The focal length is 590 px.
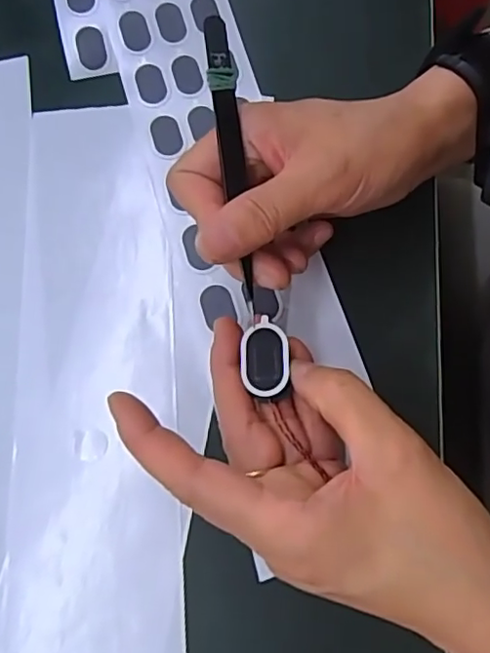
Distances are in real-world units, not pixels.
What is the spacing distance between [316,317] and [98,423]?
0.114 meters

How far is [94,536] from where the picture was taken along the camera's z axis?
27.4cm

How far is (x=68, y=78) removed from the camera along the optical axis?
0.326 m

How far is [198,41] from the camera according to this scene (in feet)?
1.062

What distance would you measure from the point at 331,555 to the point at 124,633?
10.5 cm

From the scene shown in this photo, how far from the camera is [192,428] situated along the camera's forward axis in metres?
0.280

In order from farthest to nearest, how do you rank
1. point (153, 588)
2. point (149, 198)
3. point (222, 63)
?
point (149, 198)
point (153, 588)
point (222, 63)

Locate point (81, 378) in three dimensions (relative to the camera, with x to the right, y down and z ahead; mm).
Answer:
(-76, 21, 288)

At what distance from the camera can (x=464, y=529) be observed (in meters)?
0.211

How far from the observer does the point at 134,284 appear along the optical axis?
0.975 feet

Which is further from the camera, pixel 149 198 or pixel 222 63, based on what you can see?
pixel 149 198

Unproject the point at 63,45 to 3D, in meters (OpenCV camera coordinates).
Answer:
(-0.105, -0.165, 0.325)

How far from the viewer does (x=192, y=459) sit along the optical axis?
225mm

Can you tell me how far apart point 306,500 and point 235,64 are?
23.5 cm

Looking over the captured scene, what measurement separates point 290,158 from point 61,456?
0.548 ft

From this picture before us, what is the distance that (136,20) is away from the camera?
32.1 cm

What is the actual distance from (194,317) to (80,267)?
0.206ft

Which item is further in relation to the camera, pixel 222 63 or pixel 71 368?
pixel 71 368

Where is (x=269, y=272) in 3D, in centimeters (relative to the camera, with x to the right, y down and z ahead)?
(1.1, -2.5, 24.7)

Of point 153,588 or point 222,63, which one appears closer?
point 222,63

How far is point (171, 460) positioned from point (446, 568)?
100mm

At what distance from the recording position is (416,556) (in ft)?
0.683

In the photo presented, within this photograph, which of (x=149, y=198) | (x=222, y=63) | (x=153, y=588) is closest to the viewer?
(x=222, y=63)
